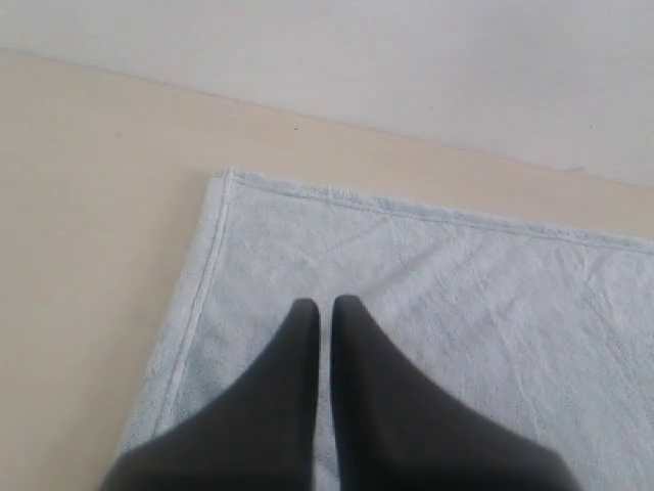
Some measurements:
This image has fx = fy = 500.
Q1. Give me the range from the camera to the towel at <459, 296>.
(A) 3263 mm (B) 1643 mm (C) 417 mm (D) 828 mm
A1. (C) 417 mm

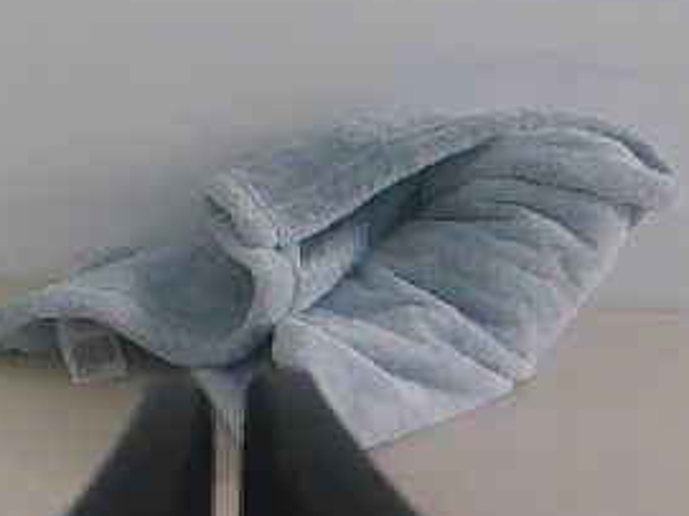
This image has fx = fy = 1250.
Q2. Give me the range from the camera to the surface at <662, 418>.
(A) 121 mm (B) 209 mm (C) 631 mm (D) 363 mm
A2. (C) 631 mm

